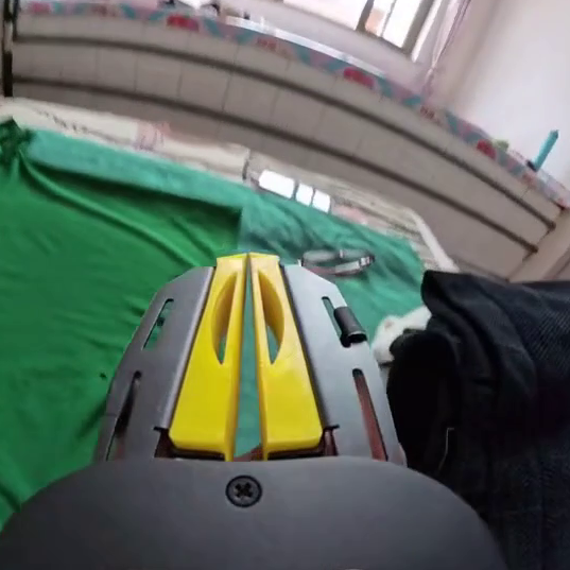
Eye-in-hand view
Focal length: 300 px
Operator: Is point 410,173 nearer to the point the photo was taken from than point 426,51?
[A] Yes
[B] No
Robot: A
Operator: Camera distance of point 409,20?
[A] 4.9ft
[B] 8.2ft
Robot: B
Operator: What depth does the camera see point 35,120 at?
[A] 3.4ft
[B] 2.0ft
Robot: B
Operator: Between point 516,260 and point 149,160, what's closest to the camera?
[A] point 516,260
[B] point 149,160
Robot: B
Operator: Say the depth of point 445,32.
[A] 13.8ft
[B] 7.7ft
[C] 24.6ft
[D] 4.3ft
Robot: B
